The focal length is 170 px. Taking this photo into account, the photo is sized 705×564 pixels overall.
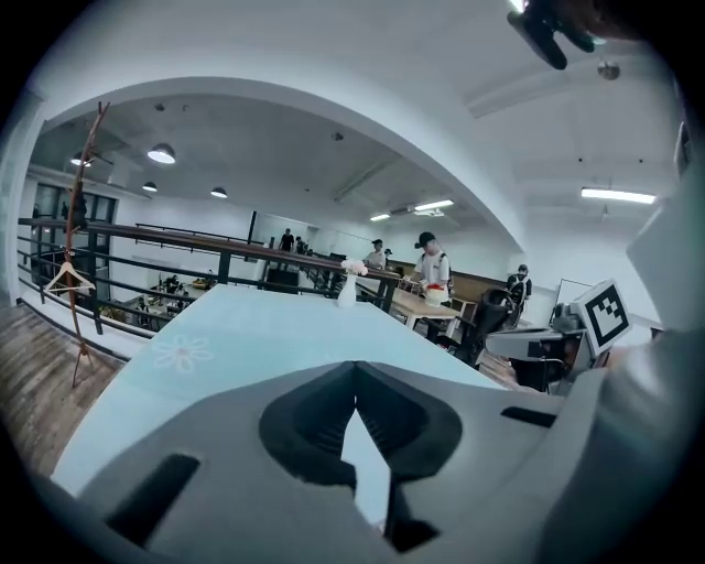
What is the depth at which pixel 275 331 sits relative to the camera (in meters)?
0.512

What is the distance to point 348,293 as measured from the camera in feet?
3.006

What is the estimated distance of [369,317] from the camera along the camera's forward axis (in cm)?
86.7

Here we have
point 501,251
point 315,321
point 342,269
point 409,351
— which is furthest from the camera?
point 501,251

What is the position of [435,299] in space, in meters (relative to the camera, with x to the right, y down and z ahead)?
(0.888, 0.202, 1.661)

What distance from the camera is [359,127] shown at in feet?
3.454

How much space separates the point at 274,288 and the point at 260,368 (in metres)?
0.827

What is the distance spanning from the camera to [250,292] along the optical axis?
0.800 metres

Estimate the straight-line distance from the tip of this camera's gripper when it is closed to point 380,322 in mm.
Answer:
765

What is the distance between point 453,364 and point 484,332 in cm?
78.0

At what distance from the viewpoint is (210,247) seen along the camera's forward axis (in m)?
0.820

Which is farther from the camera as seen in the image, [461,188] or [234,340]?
[461,188]

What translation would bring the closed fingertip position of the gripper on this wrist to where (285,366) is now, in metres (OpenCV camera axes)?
(-0.169, 0.157, 0.253)

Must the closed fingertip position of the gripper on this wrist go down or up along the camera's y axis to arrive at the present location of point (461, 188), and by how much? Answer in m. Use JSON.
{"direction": "up", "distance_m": 1.076}

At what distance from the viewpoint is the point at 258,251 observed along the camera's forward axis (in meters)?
0.938

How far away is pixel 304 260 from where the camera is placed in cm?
106.1

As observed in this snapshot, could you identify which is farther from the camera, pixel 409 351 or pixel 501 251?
pixel 501 251

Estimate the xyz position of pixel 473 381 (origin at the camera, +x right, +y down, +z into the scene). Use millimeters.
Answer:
(394, 332, 423)

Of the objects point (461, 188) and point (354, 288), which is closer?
point (354, 288)

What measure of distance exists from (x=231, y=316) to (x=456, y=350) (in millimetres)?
1421

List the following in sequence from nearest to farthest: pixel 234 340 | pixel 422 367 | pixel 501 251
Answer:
pixel 234 340 < pixel 422 367 < pixel 501 251

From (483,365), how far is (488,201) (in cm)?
234.2

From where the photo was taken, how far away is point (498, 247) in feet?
11.081

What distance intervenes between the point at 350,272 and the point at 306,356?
21.57 inches

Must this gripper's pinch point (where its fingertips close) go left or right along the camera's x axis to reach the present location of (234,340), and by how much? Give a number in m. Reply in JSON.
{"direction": "left", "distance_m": 0.334}

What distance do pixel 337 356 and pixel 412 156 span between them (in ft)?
5.585

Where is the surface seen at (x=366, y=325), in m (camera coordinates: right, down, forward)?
(0.065, 0.211, 0.756)
